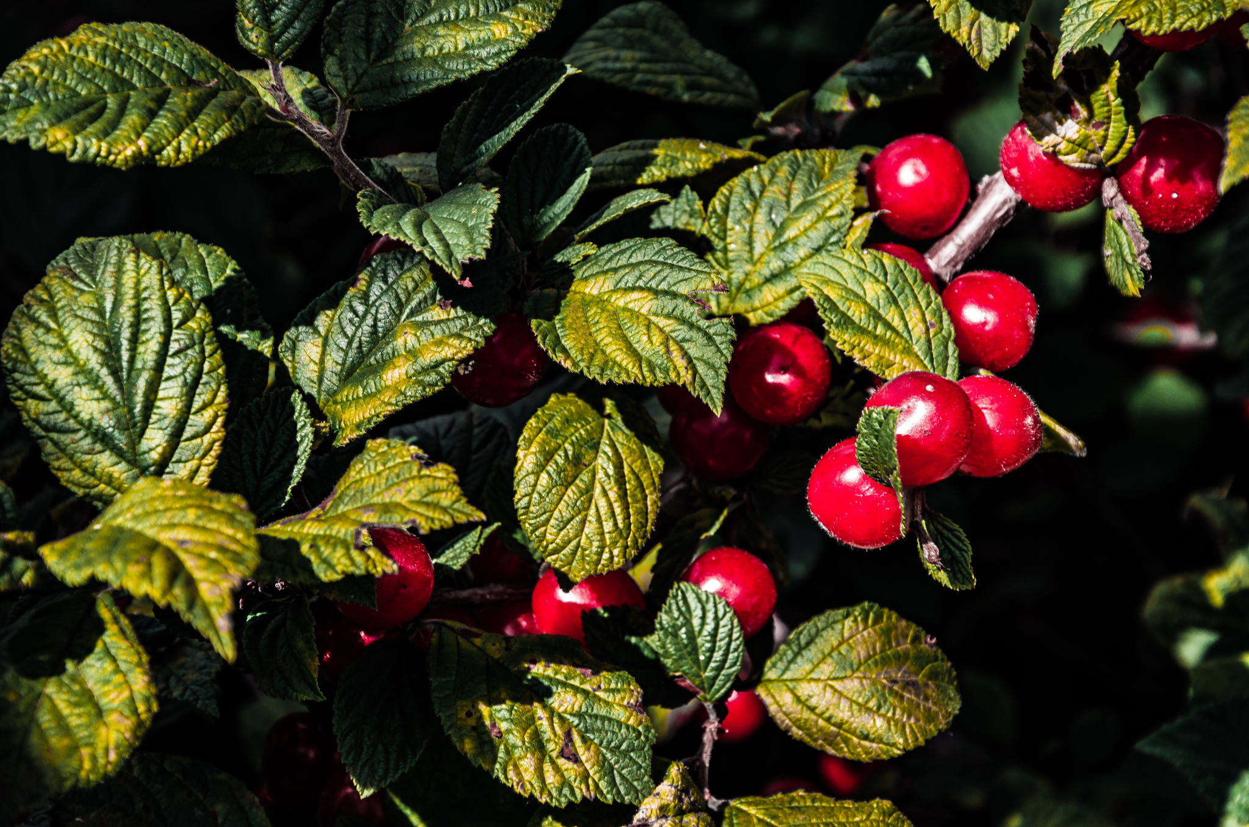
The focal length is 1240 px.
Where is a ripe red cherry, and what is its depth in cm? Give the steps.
Position in the image: (1173, 172)
Opposite edges: (1160, 230), (1183, 118)
Apparent size = sqrt((1183 - 1160)^2 + (230 - 118)^2) = 114 px
Real size: about 1.3 cm
Depth = focal length * real size / apparent size = 1240 * 1.3 / 114 = 14.1 cm
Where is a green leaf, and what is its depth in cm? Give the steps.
Position in the image: (542, 716)
Opposite edges: (430, 656), (652, 784)
Apparent size = sqrt((652 - 430)^2 + (784 - 656)^2) = 256 px
Real size: about 2.8 cm
Depth = focal length * real size / apparent size = 1240 * 2.8 / 256 = 13.6 cm
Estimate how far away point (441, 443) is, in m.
0.170
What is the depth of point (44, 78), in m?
0.119
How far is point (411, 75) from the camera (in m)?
0.133
